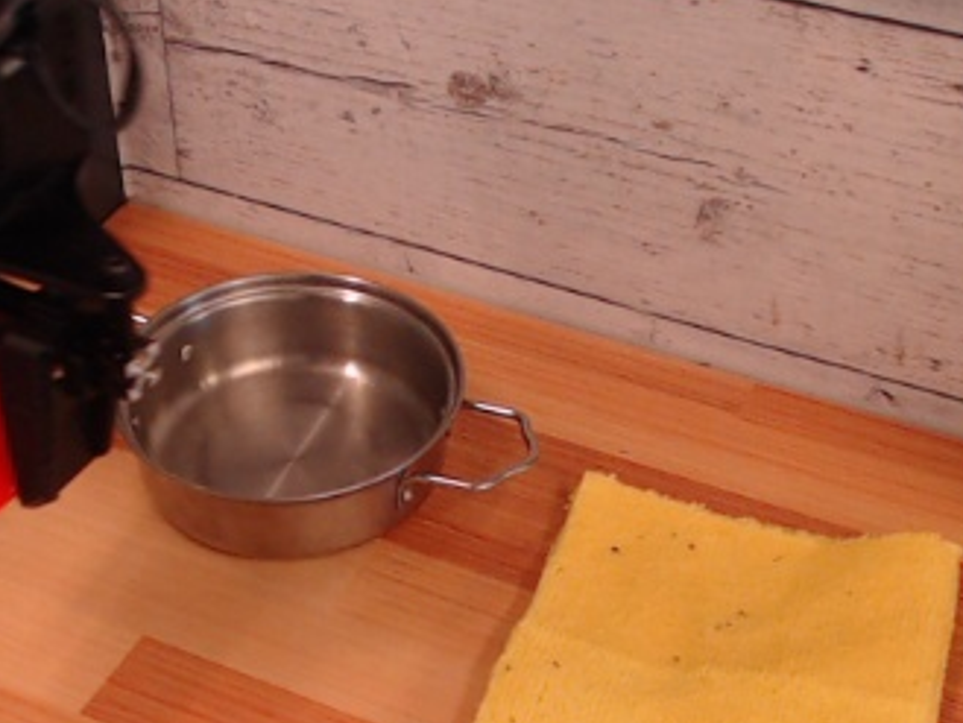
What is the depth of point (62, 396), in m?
0.380
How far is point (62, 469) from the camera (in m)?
0.398
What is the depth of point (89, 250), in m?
0.368
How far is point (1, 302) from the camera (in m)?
0.384
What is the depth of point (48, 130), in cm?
37.7
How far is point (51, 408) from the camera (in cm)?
37.9
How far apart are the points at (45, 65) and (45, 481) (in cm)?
9.0
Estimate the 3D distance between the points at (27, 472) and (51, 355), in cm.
3.9
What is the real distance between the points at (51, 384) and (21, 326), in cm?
1.3
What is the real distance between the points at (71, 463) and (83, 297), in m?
0.050
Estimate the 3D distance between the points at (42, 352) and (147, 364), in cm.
2.3
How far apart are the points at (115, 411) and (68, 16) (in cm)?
8.7
